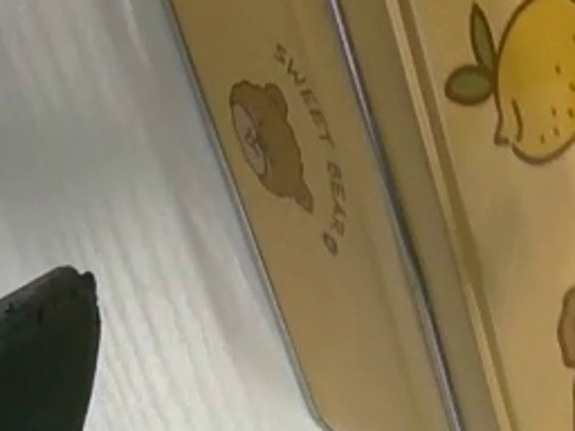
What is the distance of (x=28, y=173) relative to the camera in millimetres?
186

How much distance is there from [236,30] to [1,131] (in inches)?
1.84

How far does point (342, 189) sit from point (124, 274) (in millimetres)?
53

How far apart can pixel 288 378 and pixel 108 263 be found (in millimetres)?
53

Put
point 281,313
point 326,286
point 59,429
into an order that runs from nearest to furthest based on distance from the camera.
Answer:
point 59,429, point 326,286, point 281,313

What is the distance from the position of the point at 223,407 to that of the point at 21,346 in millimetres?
101

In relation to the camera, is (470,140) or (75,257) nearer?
(470,140)

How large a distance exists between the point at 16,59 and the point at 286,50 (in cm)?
5.1

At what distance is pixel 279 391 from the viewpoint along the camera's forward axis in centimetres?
22.5

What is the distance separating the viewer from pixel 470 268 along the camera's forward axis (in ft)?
0.529

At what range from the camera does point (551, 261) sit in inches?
6.72

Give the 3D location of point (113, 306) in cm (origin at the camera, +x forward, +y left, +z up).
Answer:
(19.9, 3.4, -1.8)

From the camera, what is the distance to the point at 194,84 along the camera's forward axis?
0.199m

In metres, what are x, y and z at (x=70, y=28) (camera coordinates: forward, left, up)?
(0.184, 0.040, 0.035)

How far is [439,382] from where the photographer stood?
173 mm

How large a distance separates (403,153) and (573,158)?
1.39 inches

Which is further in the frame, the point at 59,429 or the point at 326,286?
the point at 326,286

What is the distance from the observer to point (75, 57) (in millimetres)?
186

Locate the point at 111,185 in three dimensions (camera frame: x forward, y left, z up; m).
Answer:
(0.194, 0.034, 0.006)

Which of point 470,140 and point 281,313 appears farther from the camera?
point 281,313

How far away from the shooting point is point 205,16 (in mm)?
182

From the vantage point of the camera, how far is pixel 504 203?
163mm

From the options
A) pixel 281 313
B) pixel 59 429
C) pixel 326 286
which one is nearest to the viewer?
pixel 59 429
